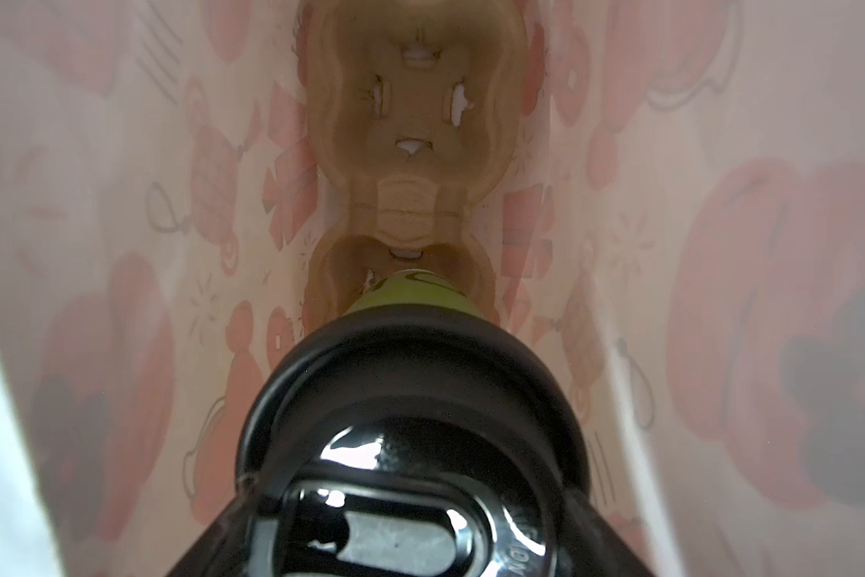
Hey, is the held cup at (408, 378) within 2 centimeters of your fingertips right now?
No
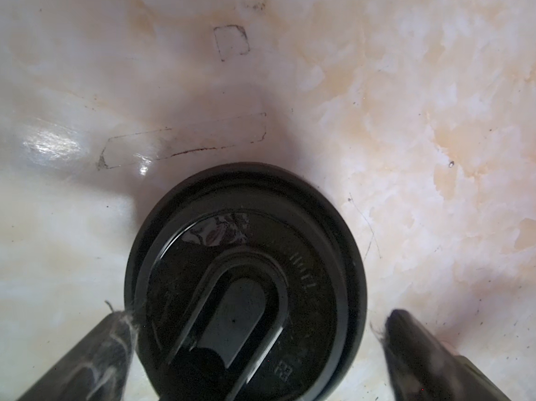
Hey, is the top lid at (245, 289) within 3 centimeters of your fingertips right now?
Yes
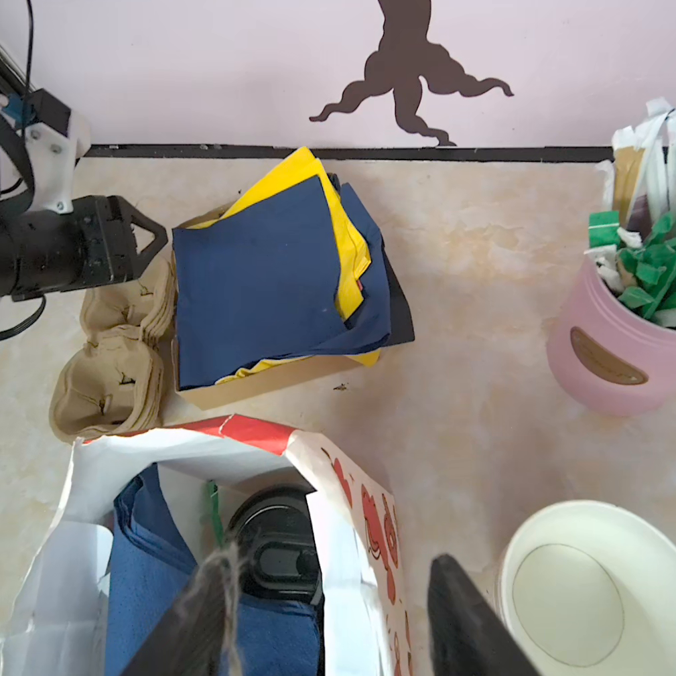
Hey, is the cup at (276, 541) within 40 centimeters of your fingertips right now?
Yes
